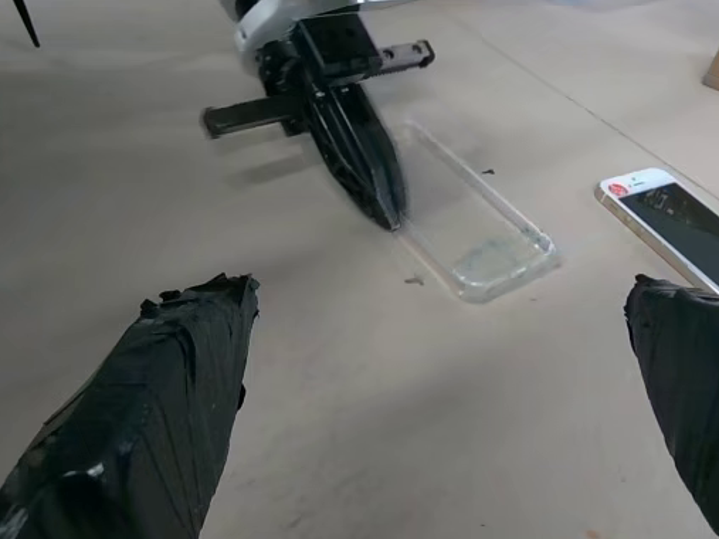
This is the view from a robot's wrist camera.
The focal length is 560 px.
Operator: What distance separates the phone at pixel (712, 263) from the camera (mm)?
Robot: Maybe 272 millimeters.
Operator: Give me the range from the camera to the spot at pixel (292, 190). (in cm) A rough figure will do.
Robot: Close to 27 centimeters.
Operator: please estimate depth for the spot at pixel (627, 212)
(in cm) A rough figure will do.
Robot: Looks like 29 centimeters.
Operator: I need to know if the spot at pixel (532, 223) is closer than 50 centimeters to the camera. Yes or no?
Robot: yes
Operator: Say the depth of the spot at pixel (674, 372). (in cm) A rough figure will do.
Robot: The depth is 8 centimeters.
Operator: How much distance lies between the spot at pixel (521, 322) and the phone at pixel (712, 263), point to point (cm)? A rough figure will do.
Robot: About 12 centimeters, straight-line.
